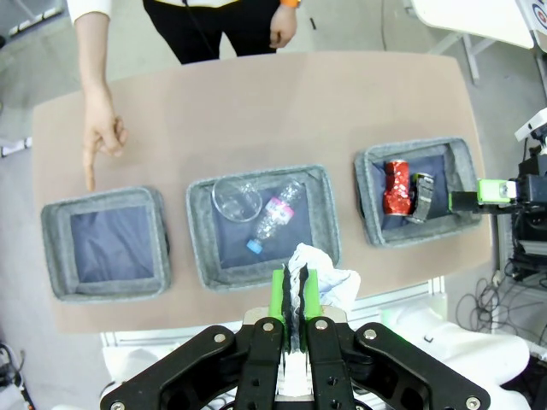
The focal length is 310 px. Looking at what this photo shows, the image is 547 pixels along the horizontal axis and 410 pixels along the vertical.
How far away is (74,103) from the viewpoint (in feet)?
2.077

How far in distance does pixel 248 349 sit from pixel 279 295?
3.3 centimetres

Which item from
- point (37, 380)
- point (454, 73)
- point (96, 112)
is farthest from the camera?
point (37, 380)

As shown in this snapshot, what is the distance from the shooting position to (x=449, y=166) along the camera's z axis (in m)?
0.689

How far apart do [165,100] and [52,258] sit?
1.471 feet

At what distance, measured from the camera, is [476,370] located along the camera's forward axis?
1.585 feet

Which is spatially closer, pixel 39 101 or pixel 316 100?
pixel 316 100

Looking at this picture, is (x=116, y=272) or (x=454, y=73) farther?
(x=454, y=73)

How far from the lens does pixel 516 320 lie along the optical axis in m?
1.657

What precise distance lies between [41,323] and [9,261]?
43.2 centimetres

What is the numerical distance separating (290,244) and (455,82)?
25.69 inches

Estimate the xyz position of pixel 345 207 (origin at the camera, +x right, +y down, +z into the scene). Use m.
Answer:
(0.157, -0.006, 0.691)

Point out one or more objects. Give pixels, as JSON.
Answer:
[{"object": "white paper ball", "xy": [329, 277]}]

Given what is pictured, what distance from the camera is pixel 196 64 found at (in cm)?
66.2

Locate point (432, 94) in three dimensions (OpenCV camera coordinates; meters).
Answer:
(0.419, -0.308, 0.719)

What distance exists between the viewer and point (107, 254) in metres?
0.635

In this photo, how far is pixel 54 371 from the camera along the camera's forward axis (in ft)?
4.599

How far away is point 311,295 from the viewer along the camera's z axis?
12.9cm
